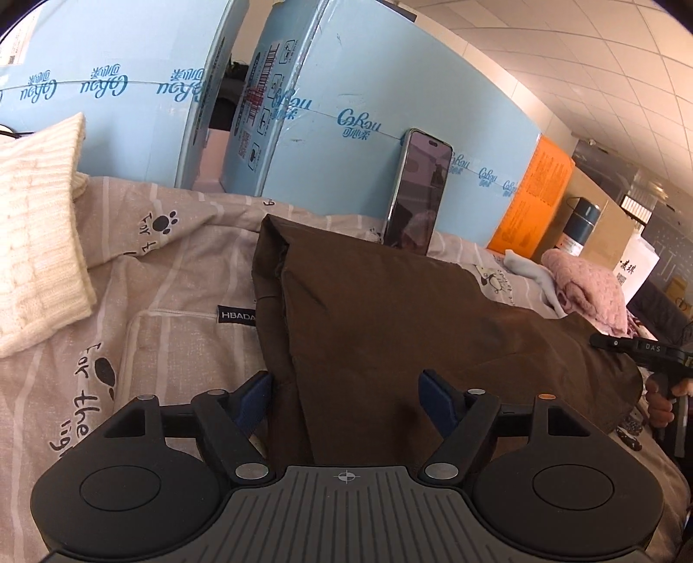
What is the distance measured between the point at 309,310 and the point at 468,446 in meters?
0.11

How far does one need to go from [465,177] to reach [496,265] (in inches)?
6.19

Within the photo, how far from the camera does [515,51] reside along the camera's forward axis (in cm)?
279.1

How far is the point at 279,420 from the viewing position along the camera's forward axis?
0.416 feet

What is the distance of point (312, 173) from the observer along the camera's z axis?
317 mm

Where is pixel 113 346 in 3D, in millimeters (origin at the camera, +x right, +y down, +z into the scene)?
(-119, 24, 132)

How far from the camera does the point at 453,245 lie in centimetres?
46.0

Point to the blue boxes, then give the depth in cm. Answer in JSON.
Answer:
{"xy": [347, 100], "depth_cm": 28.1}

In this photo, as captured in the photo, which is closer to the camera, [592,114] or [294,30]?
[294,30]

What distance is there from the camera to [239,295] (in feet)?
0.72

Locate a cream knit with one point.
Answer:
[39, 234]

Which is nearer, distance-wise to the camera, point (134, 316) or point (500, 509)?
point (500, 509)

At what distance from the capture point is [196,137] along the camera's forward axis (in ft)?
0.94

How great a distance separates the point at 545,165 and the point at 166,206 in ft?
2.32

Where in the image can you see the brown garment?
(390, 312)

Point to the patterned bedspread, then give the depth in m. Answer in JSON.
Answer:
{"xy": [165, 277], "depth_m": 0.195}

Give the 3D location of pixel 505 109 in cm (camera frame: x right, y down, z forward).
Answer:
(24.0, -28.7, 38.9)

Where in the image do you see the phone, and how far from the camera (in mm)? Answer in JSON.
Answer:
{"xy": [418, 195], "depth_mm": 369}

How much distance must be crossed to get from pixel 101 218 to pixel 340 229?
243 mm

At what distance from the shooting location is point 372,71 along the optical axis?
270mm

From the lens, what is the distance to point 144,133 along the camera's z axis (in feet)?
0.75

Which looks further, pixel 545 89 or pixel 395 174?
pixel 545 89
